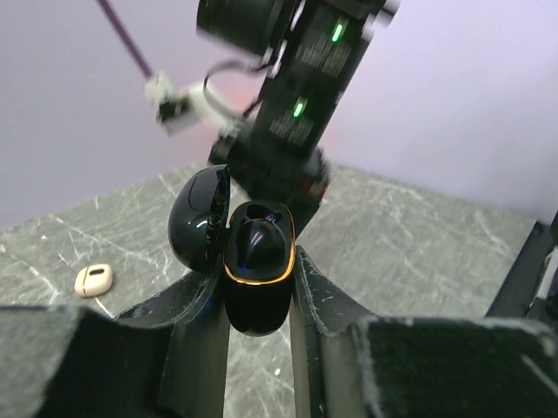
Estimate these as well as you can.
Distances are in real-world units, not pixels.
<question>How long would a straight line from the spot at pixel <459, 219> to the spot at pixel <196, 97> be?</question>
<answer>Around 20.3 inches</answer>
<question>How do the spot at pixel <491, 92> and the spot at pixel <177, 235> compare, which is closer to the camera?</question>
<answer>The spot at pixel <177, 235></answer>
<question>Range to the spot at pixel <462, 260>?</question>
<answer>Around 19.6 inches</answer>
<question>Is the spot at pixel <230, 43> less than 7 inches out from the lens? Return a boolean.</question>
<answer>False</answer>
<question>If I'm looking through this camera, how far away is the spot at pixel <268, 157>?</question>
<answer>Around 10.5 inches</answer>
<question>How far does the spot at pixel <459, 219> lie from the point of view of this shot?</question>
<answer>Around 23.7 inches</answer>
